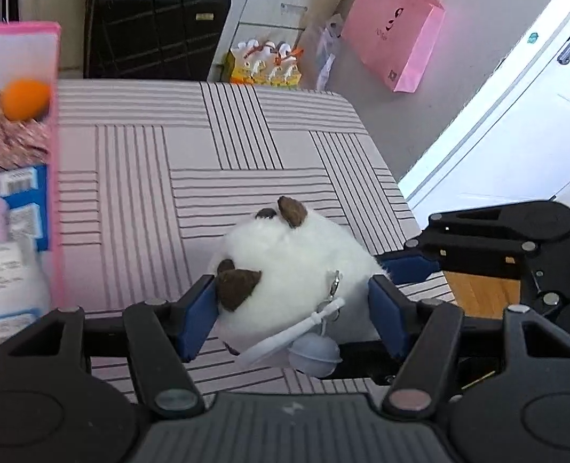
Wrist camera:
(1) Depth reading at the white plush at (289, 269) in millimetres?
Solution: 152 mm.
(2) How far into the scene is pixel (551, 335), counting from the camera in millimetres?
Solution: Depth: 80 mm.
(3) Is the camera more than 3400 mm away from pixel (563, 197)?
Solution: no
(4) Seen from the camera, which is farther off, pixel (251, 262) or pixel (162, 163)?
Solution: I think pixel (162, 163).
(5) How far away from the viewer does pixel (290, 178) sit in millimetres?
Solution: Estimated at 434 mm.
